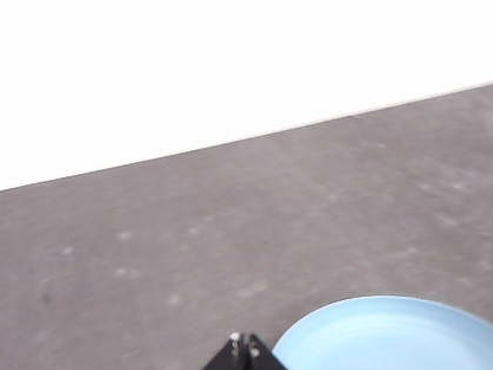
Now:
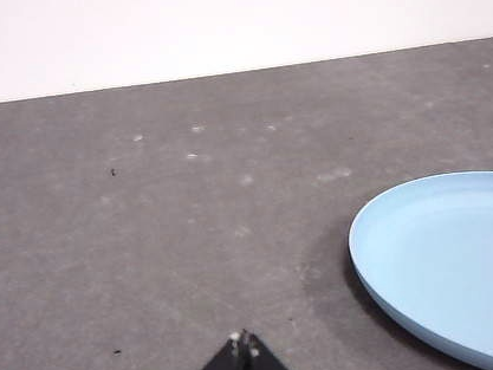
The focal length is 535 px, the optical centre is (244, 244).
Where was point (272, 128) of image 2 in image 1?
[194, 232]
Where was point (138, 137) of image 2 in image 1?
[68, 250]
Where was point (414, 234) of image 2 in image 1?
[320, 362]
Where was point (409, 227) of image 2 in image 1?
[316, 354]
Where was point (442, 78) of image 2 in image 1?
[343, 163]
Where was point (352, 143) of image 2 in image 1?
[267, 248]
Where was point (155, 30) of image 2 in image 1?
[75, 127]
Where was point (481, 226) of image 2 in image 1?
[374, 349]
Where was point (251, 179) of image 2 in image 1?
[178, 299]
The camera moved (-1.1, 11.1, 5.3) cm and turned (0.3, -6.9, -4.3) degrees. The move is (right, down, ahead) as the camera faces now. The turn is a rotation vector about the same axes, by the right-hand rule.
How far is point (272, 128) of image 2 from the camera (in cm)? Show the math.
Same point in image 1: (194, 232)
Lens distortion: small
With the camera's turn undone = (194, 232) rotated by (-0.3, 6.9, 4.3) degrees = (259, 234)
Disparity in y = 234 − 128 = 106 px
Pixels from centre = 234 − 244 = -10 px
Depth = (focal length × move down − pixels from centre × move ahead) / disparity = (535 × 11.1 − (-10) × 5.3) / 106 = (5938.5 − (-53)) / 106 = 5991.5 / 106 = 56.5 cm
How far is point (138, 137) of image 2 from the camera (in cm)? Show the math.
Same point in image 1: (68, 250)
Lens distortion: small
With the camera's turn undone = (68, 250) rotated by (-0.3, 6.9, 4.3) degrees = (137, 242)
Disparity in y = 242 − 137 = 105 px
Pixels from centre = 242 − 244 = -2 px
Depth = (focal length × move down − pixels from centre × move ahead) / disparity = (535 × 11.1 − (-2) × 5.3) / 105 = (5938.5 − (-10.6)) / 105 = 5949.1 / 105 = 56.7 cm
